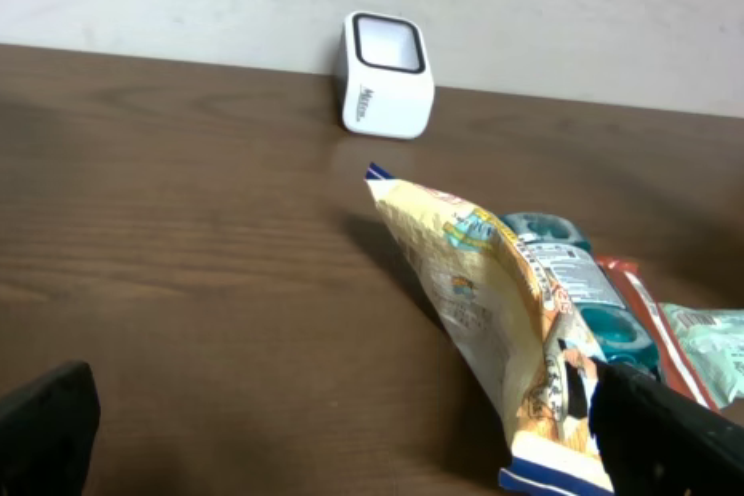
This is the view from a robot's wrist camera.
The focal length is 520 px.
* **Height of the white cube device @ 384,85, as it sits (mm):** 84
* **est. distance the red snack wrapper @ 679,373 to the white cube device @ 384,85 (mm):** 327
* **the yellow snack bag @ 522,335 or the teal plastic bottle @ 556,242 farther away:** teal plastic bottle
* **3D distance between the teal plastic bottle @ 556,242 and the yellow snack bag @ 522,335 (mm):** 159
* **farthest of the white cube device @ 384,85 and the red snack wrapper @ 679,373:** white cube device
